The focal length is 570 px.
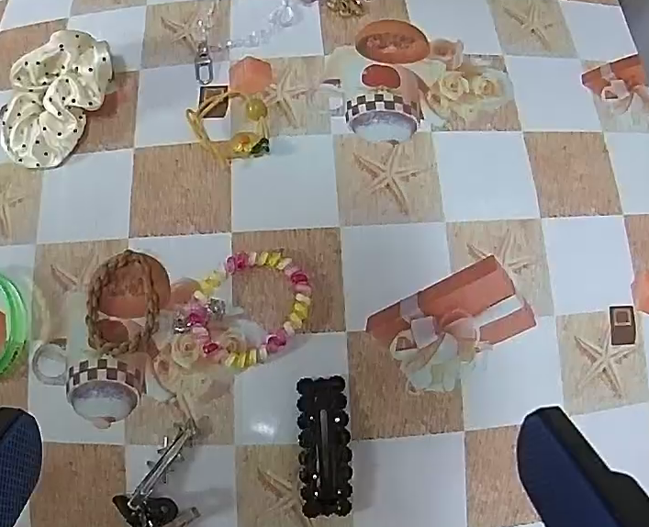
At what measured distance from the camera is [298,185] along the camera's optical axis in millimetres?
349

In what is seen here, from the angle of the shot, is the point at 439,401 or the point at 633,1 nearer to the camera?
the point at 439,401

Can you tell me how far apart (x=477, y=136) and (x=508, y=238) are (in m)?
0.072

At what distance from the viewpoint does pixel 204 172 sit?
35.0 centimetres

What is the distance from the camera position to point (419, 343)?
32.5 centimetres

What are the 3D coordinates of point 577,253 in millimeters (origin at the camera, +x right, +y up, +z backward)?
(165, 6, -342)

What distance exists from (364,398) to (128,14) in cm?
32.4

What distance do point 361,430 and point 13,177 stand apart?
0.932 ft

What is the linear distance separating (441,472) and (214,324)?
0.517 feet

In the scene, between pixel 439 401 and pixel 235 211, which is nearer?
pixel 439 401

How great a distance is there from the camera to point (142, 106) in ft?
1.189

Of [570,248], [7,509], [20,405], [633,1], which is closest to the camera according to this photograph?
[7,509]

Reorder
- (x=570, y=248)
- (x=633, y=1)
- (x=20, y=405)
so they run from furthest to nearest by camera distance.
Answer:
(x=633, y=1) → (x=570, y=248) → (x=20, y=405)

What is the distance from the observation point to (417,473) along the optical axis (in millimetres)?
305

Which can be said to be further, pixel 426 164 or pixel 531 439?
pixel 426 164

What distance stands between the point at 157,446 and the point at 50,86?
9.28 inches

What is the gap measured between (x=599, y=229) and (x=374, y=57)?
7.62 inches

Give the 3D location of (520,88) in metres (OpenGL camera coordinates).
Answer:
(0.141, 0.123, -0.373)

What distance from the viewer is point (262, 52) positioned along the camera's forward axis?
0.374 metres

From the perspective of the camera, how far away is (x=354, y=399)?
31.6 centimetres

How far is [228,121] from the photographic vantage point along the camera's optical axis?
0.360 meters

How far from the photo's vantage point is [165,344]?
0.321m

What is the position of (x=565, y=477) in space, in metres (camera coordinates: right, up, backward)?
(0.043, -0.037, -0.088)
